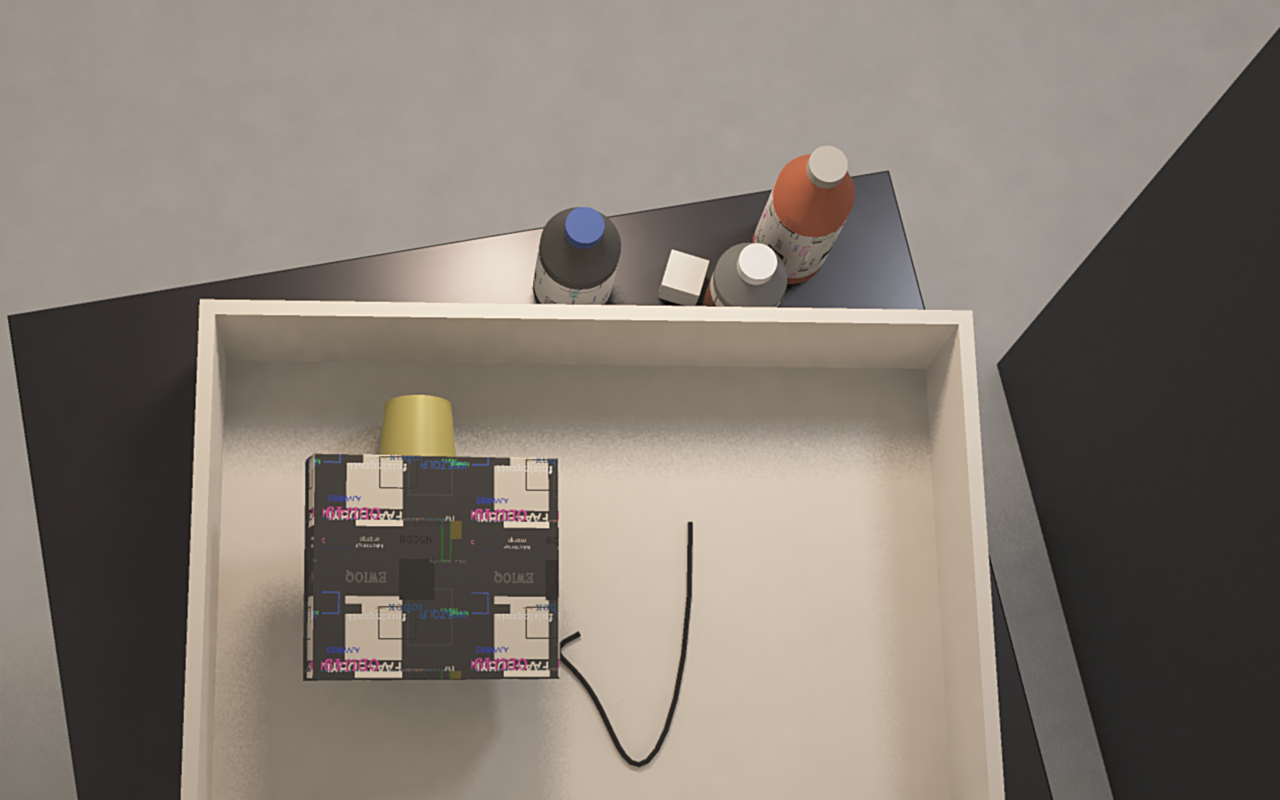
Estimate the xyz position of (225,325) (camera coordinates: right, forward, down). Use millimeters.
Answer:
(-320, 1722, -57)

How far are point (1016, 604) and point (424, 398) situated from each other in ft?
3.535

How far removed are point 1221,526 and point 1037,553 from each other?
522 millimetres

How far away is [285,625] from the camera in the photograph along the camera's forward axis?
5.744 ft

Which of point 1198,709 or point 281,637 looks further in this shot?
point 1198,709

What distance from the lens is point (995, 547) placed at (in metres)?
2.623

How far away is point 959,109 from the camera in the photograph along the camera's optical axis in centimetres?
278.2

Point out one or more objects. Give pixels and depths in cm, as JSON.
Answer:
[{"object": "bottle", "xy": [747, 278], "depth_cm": 175.5}]

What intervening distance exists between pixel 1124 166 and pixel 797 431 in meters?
1.102

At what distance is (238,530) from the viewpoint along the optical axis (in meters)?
1.769

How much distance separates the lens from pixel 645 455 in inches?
71.67

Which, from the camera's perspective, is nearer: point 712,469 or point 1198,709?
point 712,469

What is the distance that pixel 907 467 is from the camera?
6.038 feet

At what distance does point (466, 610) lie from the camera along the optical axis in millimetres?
1658

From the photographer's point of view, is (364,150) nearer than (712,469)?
No

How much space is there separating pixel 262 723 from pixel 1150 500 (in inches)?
39.15

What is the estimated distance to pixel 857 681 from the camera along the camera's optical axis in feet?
5.854

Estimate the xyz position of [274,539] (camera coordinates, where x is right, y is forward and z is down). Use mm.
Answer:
(-290, 1769, 111)
